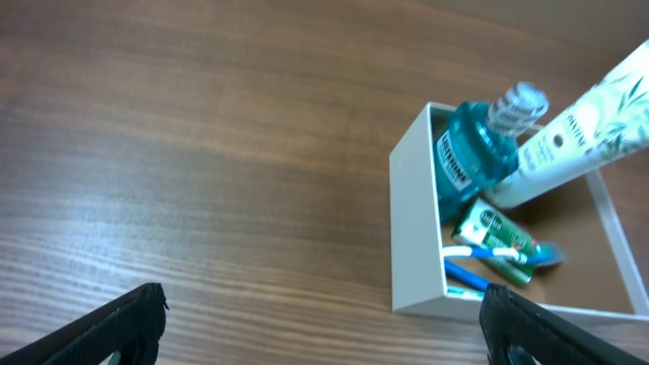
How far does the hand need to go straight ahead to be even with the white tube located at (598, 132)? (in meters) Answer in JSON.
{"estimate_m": 0.190}
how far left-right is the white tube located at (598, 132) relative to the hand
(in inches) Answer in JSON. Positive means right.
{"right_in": 8.9}
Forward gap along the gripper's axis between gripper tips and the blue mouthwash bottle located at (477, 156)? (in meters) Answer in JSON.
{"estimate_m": 0.193}
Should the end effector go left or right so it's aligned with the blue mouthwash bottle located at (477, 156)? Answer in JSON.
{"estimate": "right"}
